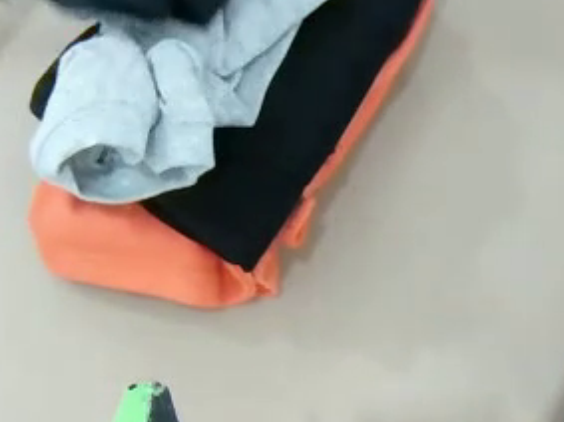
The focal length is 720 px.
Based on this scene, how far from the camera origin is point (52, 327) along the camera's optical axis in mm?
453

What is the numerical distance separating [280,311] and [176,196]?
0.341 feet

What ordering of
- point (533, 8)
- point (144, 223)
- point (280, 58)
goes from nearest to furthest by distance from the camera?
1. point (280, 58)
2. point (144, 223)
3. point (533, 8)

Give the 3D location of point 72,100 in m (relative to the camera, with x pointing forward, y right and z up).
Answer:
(0.351, -0.106, 0.054)

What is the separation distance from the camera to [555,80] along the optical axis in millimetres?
453

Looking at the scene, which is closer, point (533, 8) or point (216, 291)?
point (216, 291)

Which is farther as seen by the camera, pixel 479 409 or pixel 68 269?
pixel 68 269

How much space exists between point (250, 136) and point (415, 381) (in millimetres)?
169

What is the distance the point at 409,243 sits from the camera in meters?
0.433

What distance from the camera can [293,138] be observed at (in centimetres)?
37.4

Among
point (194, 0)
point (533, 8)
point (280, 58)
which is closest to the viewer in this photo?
point (194, 0)

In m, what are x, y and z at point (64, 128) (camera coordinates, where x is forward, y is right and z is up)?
(0.349, -0.109, 0.040)

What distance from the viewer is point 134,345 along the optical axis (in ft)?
1.444

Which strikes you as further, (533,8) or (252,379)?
(533,8)

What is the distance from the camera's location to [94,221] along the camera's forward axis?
16.49 inches

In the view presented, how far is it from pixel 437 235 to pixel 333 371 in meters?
0.103

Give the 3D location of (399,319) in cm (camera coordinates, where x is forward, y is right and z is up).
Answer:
(41.9, 6.8, -6.4)

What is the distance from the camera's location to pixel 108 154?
0.372 m

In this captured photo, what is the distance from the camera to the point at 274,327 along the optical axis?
43.0 cm

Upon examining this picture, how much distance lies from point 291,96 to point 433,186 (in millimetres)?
119

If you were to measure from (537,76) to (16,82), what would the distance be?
37.7 centimetres

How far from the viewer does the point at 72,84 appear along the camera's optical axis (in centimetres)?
35.5

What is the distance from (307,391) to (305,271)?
72 millimetres
